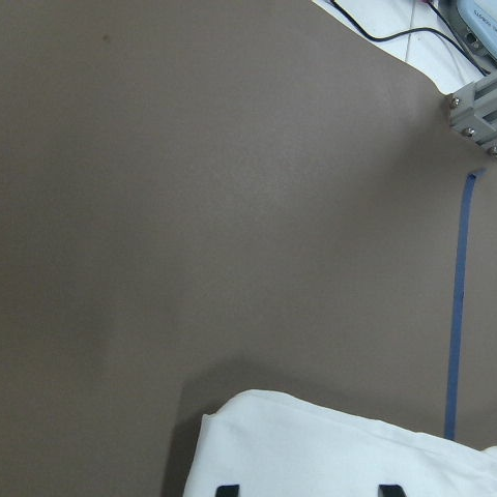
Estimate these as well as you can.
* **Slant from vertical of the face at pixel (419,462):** 80 degrees
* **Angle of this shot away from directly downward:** 31 degrees
